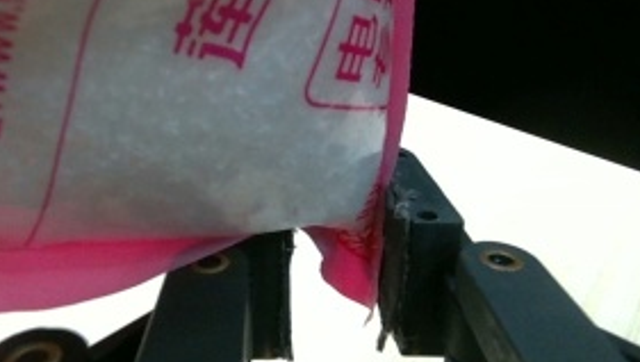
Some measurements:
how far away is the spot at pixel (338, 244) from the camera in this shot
9.0 cm
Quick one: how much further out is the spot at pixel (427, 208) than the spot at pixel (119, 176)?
2.1 cm
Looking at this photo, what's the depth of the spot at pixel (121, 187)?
6.2 cm
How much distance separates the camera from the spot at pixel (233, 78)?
6.2 cm
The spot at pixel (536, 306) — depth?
6.6 cm
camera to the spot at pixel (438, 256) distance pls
7.9 cm
